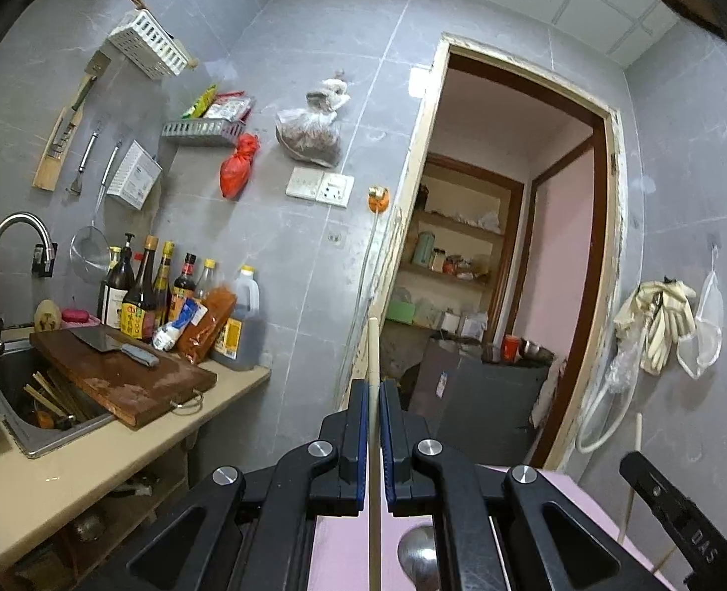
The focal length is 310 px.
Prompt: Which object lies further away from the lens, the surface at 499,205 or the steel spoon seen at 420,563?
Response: The surface at 499,205.

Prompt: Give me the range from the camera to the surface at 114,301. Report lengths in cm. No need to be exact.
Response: 58 cm.

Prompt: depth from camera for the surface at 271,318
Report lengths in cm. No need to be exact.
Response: 79 cm.

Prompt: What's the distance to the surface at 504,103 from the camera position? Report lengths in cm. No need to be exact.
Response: 147 cm.

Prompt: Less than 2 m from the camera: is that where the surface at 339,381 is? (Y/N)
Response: Y.

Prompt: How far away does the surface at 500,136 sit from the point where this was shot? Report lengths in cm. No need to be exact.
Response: 184 cm.

